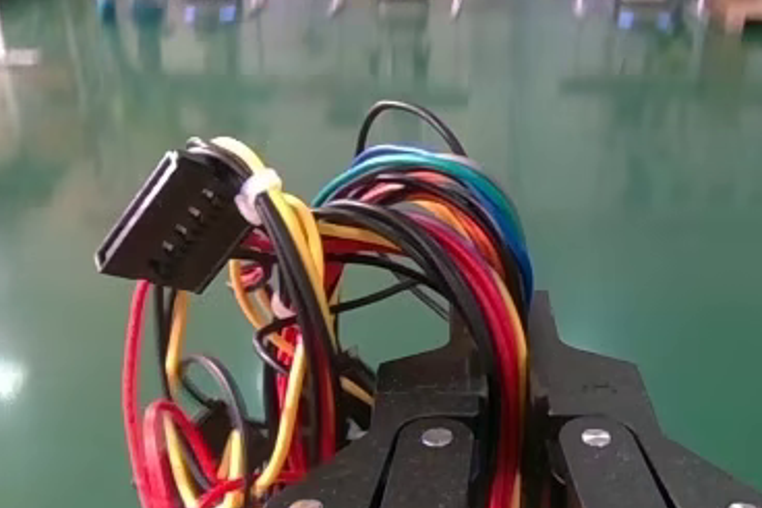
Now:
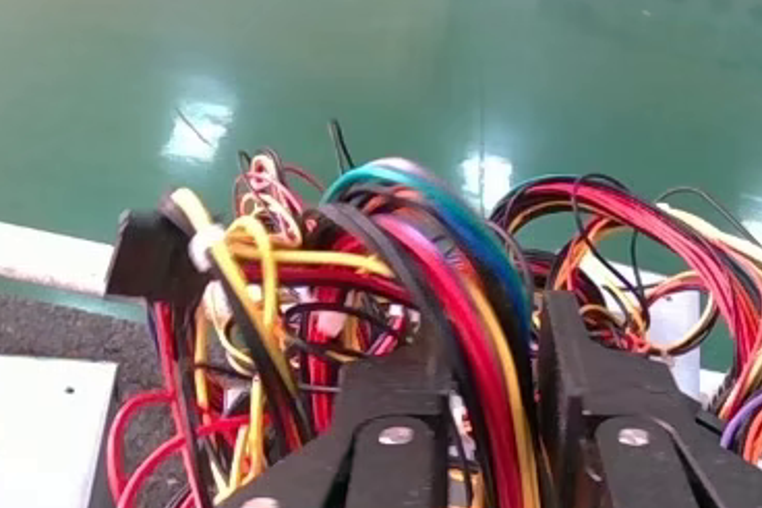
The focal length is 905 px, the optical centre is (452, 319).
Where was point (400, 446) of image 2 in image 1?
on the gripper
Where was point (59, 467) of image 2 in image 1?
out of view
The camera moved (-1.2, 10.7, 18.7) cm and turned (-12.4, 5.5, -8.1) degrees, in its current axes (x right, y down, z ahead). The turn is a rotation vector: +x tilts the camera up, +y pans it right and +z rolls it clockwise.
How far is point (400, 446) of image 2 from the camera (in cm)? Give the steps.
Match in image 1: it moves with the camera, so can't triangulate
Depth ≈ 12.0 cm
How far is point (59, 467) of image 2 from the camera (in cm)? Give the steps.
Match in image 1: out of view, so can't triangulate
Depth ≈ 29.1 cm
